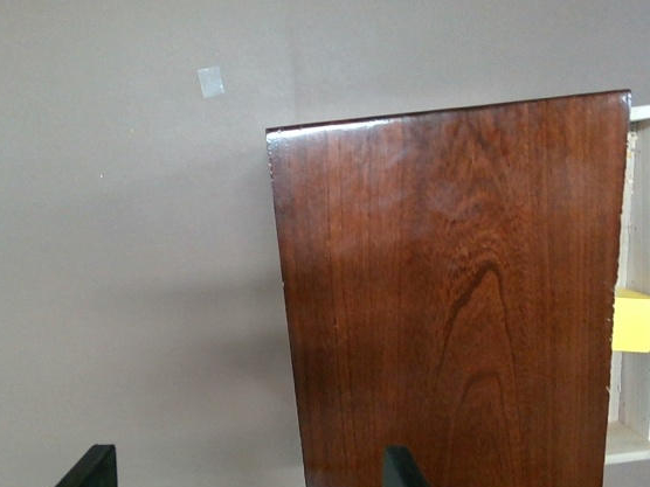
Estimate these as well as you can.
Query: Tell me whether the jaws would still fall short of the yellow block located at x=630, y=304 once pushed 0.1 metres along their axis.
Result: Yes
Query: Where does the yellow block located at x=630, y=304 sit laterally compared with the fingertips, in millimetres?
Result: 311 millimetres to the right, approximately.
